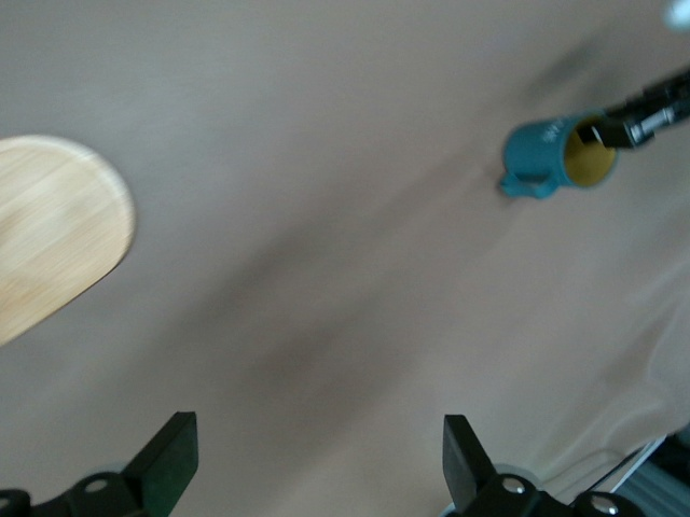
How big a vertical shift, in the tool frame, aims the gripper at the cup at (546, 155)? (Unit: cm) A rough figure will do. Don't use digits.

Up: fifteen centimetres.

Along the direction of approach, how far does the cup at (546, 155) lie ahead of the tips? (Unit: cm) A rough figure will do. Don't use digits.

Thirty centimetres.

left or right of the gripper, the cup at (546, 155)?

Right.

